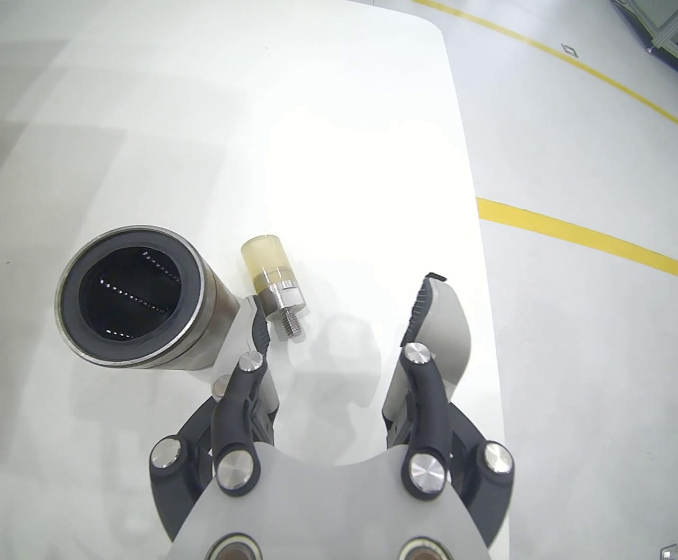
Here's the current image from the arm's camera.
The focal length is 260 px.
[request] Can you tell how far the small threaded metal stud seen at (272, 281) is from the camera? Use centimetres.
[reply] 15.0
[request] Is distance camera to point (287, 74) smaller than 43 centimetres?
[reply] Yes
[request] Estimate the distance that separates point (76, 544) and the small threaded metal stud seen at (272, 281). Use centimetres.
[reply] 16.5
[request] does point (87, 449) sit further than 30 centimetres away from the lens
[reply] No
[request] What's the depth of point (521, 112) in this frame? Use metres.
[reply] 1.275
